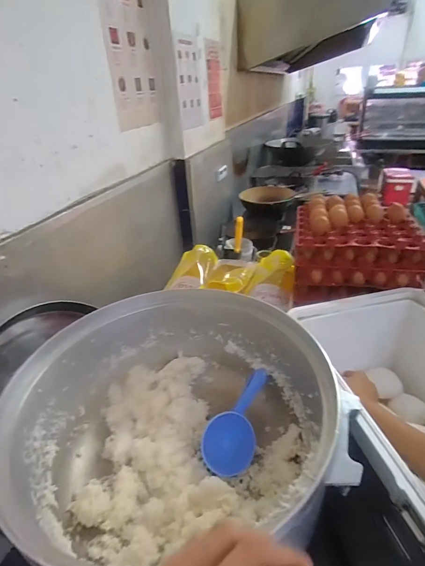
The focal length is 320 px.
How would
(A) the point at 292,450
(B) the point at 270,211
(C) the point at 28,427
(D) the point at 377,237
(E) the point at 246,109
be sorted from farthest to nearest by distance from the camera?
(E) the point at 246,109
(B) the point at 270,211
(D) the point at 377,237
(A) the point at 292,450
(C) the point at 28,427

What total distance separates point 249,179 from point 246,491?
2.205 m

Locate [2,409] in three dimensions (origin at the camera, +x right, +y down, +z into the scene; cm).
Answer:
(-29.2, 17.5, 44.4)

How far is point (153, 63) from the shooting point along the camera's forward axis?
3.493 ft

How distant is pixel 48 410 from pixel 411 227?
33.80 inches

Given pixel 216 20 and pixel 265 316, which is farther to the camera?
pixel 216 20

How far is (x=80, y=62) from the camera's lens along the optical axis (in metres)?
0.768

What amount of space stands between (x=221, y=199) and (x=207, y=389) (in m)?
1.059

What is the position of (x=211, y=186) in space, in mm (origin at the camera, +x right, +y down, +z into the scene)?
(-3, -417, 1386)

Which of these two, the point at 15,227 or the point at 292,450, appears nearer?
the point at 292,450

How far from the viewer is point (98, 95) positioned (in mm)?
837

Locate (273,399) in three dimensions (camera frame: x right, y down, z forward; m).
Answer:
(0.124, 0.238, 0.656)

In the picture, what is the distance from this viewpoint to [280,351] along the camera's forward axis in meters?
0.588

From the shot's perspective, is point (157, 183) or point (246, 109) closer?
point (157, 183)

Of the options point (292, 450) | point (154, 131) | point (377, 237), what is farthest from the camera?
point (154, 131)

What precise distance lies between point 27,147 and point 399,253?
82.3 centimetres

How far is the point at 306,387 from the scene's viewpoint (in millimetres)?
541

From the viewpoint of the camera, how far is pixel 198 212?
1.329 m

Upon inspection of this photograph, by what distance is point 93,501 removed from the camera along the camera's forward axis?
48.4 centimetres

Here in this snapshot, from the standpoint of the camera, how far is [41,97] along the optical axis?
0.682 m

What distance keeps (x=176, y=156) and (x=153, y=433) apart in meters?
1.008

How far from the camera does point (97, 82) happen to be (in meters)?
0.830

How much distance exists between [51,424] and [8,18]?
0.740 metres
